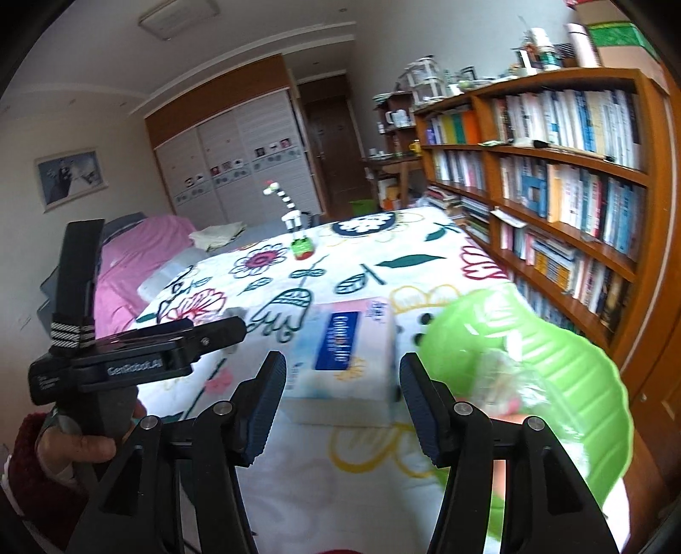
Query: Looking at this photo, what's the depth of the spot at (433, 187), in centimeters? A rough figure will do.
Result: 164
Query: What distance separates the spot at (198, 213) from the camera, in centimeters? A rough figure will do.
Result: 355
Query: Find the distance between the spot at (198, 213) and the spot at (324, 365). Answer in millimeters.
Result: 4203
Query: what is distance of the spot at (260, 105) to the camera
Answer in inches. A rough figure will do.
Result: 114
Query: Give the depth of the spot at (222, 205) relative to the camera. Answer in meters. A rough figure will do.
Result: 3.55
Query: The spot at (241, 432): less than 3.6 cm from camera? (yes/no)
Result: no
